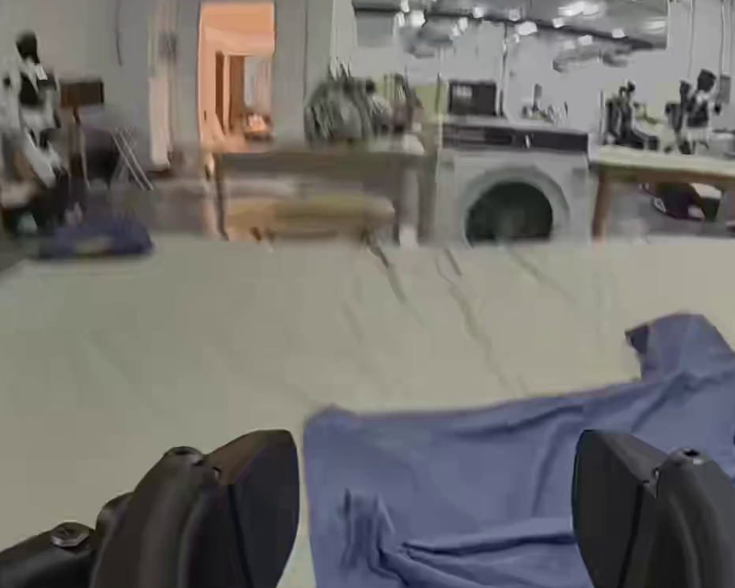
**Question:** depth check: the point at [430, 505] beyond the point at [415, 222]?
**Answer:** No

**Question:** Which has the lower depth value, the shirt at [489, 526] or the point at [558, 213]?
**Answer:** The shirt at [489, 526]

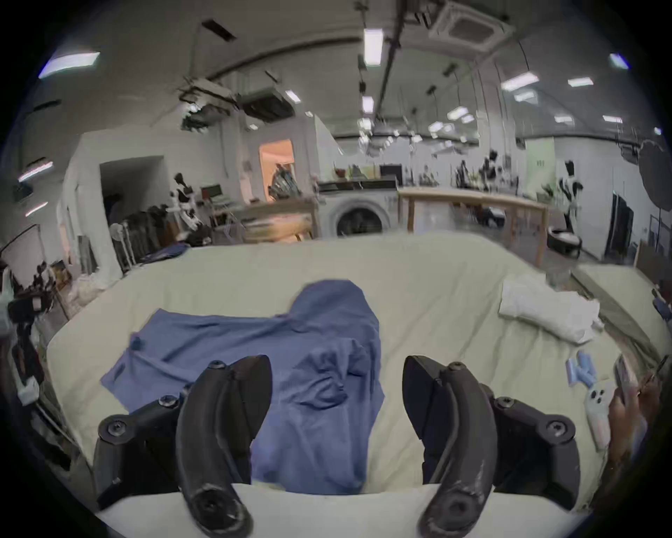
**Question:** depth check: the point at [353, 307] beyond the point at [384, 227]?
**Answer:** No

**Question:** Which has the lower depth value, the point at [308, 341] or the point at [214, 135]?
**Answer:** The point at [308, 341]

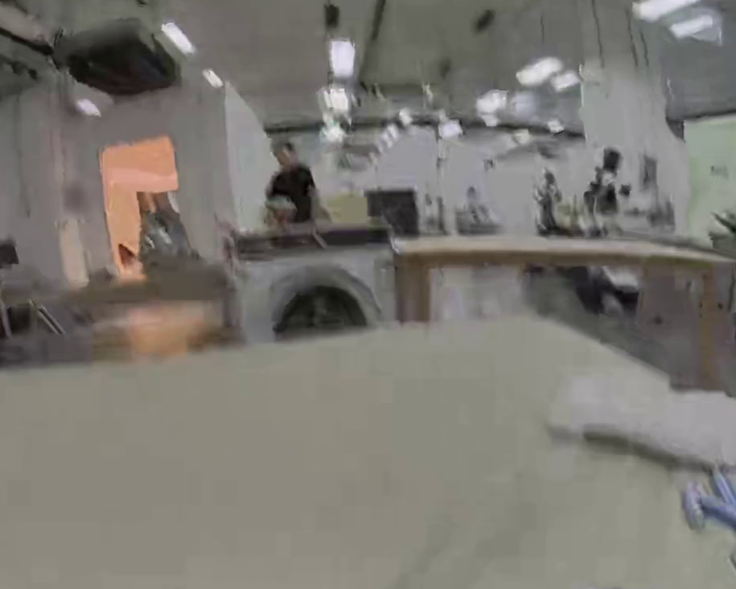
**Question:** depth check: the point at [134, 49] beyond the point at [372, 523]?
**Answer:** Yes

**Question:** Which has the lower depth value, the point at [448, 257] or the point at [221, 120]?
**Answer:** The point at [448, 257]

